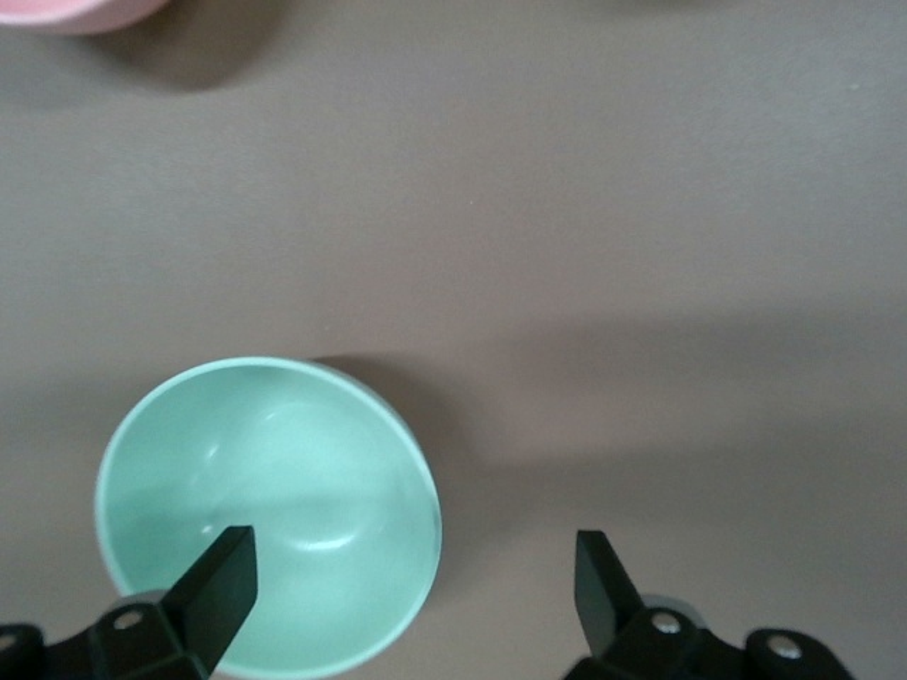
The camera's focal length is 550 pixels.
Depth of the green bowl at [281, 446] from the viewer?
Answer:
26 cm
For alignment with the green bowl, is a rightward move of the end effector required?
Answer:
no
